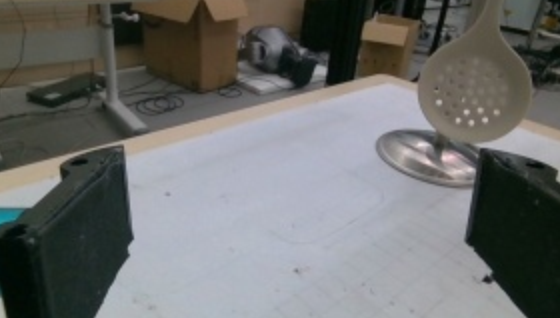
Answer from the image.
The camera's distance to the spot at (x=319, y=25) is greater than its distance to the spot at (x=45, y=25) by 1.38 m.
The camera's distance to the spot at (x=315, y=45) is greater than its distance to the spot at (x=359, y=5) by 1.93 m.
The camera's distance to the spot at (x=305, y=31) is greater than its distance to the spot at (x=55, y=111) by 1.40 m.
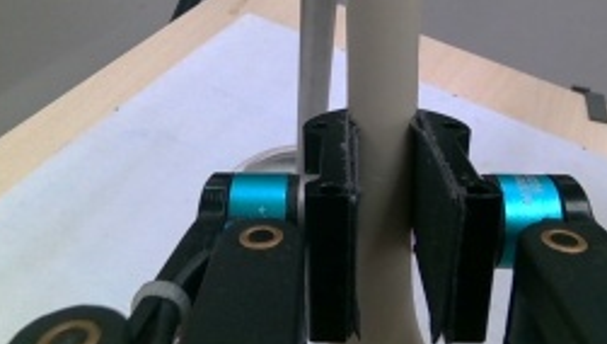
The camera's distance to the spot at (x=143, y=23) is greater than its distance to the spot at (x=6, y=180) by 1.22 m.
The camera's distance to the spot at (x=177, y=23) is greater than its distance to the spot at (x=163, y=202) by 0.18 m.
The camera's distance to the spot at (x=93, y=168) is greater than its distance to the spot at (x=64, y=277) by 0.06 m.
